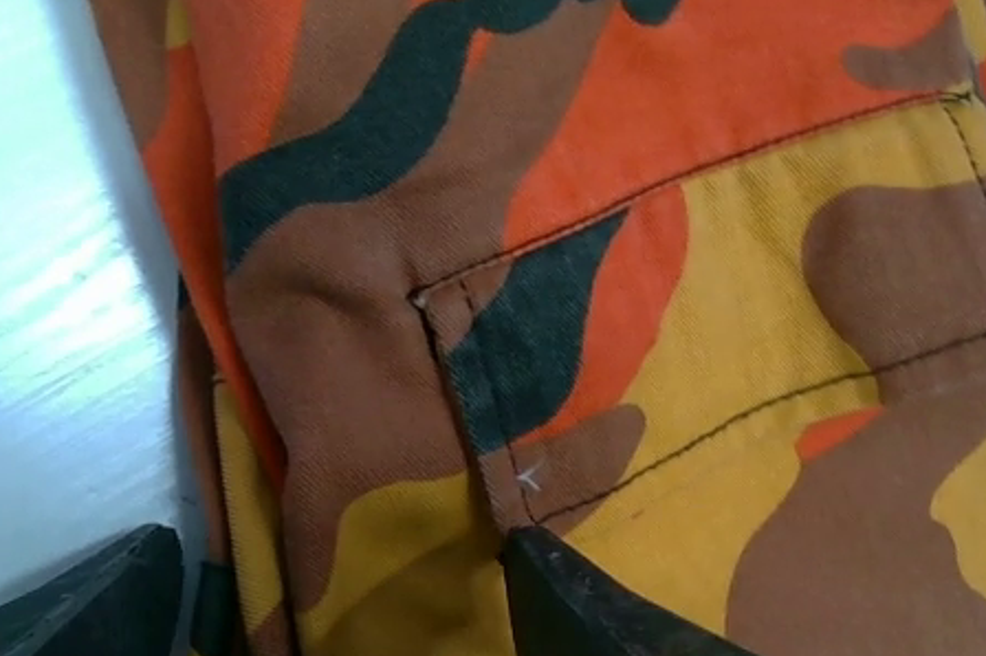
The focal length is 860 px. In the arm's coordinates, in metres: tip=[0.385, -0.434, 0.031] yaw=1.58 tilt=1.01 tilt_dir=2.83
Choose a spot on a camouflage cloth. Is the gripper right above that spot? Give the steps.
Camouflage cloth: at (650, 236)
Going straight down, the gripper lands at: (335, 539)
Offset right in the image ≈ 0.045 m
Offset up in the image ≈ 0.052 m
Image right, in the arm's axes = (cos(yaw), sin(yaw)) = (cos(1.58), sin(1.58)) = (-0.009, 1.000)
Image up, in the arm's axes = (-sin(yaw), cos(yaw)) = (-1.000, -0.009)
Move = offset right * image right + offset up * image up = 0.045 * (-0.009, 1.000) + 0.052 * (-1.000, -0.009) = (-0.052, 0.045) m
Target = tip + move = (0.385, -0.434) + (-0.052, 0.045) = (0.333, -0.389) m
Distance to move = sqrt((-0.052)^2 + 0.045^2) = 0.069 m
Lined up (within 0.02 m)? 0.069 >= 0.02, so no
